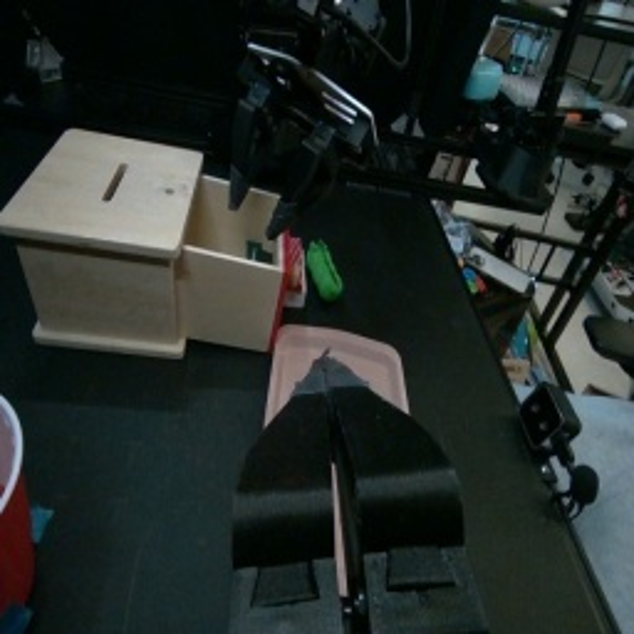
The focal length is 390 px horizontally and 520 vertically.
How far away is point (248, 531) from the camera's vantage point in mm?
64

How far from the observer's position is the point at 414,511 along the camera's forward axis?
2.51 inches

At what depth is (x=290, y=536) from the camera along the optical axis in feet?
0.21
